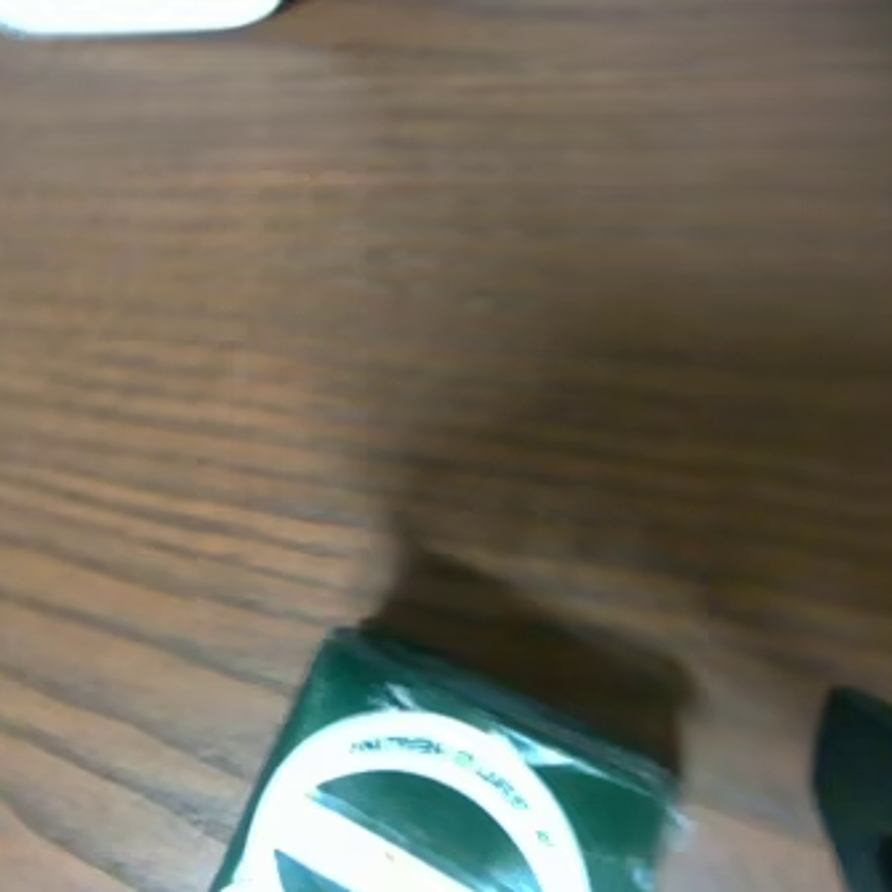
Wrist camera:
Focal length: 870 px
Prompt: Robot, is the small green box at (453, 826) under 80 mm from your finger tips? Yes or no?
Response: Yes.

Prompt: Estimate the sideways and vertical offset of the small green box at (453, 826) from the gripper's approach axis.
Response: 14 mm right, 28 mm down.

